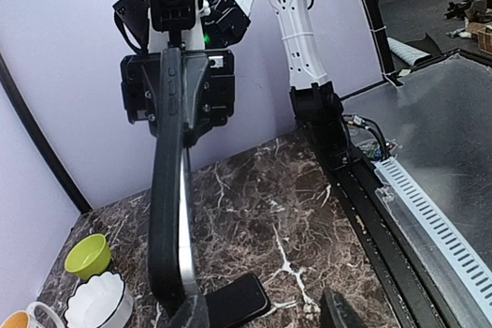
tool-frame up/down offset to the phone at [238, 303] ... Down: 28.3cm.
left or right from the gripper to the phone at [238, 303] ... Left.
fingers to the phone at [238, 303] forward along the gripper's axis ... 21.3cm.
